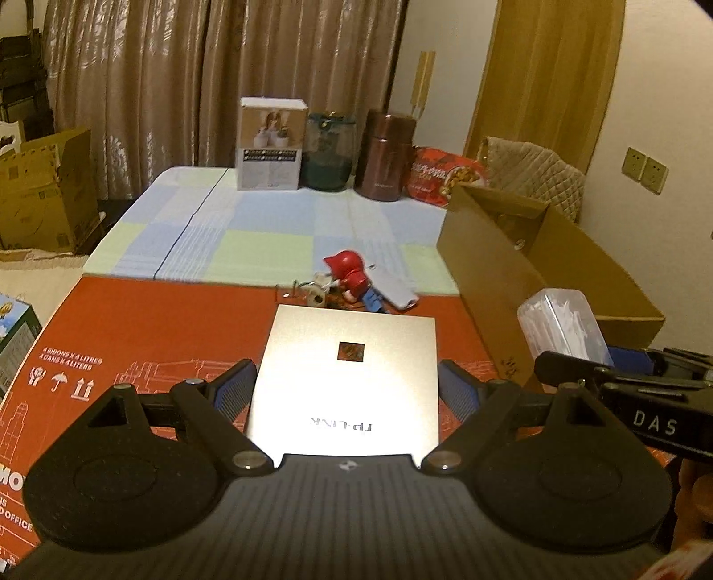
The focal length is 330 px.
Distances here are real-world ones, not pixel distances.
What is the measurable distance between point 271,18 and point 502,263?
1491 mm

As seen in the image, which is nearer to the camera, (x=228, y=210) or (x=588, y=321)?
(x=588, y=321)

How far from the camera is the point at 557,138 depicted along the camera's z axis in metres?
0.793

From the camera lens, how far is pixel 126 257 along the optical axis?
1.375ft

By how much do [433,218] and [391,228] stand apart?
0.128 meters

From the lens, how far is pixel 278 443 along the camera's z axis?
12.4 cm

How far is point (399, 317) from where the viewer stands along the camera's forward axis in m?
0.169

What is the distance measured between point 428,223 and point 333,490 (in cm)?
65.4

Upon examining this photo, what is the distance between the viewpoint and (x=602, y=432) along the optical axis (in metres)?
0.056

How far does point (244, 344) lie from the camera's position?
34.4cm

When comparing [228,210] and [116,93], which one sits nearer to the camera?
[228,210]

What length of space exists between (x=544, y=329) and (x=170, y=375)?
1.061ft

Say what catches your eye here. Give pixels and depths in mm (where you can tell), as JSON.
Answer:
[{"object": "brown canister", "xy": [390, 156], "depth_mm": 663}, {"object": "open cardboard box", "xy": [548, 268], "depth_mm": 543}, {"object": "red mat", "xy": [156, 330], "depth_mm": 331}, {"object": "red snack pack", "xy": [446, 176]}, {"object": "white carton", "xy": [272, 145], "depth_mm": 613}, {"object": "white remote", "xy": [395, 290], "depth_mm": 448}]

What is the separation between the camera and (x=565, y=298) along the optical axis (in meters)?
0.189

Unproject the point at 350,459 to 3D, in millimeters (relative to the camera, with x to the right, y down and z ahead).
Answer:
(0, 36, 62)

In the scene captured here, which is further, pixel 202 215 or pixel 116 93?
pixel 116 93

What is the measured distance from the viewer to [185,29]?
1.038m

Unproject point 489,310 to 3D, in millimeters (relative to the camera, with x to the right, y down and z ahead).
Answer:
(175, 31, 391)
